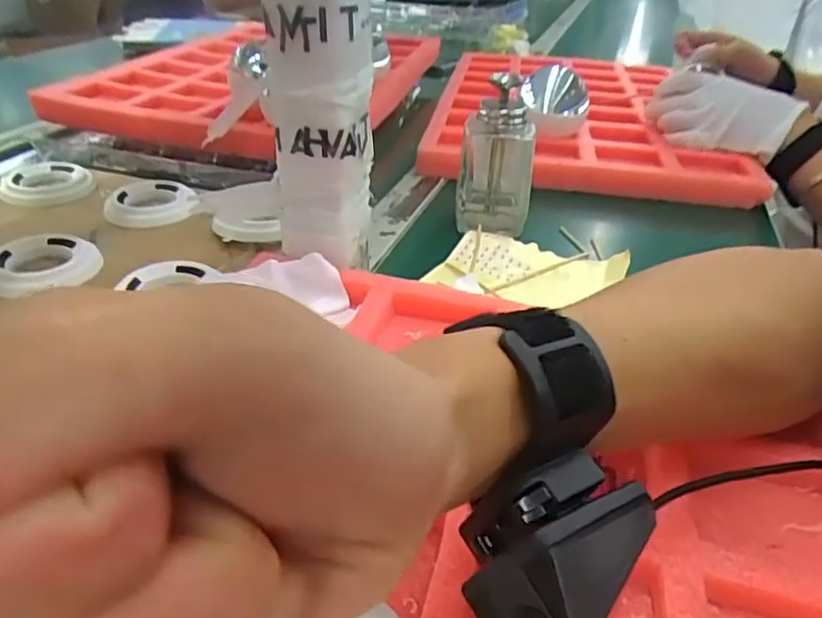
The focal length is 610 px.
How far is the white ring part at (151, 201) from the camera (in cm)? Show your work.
Endpoints: (104, 203), (199, 203)
True size ≈ 7.7 cm
Size in the image = 199 - 104 = 95 px
Distance = focal length × true size / size in the image = 610 × 7.7 / 95 = 49.4 cm
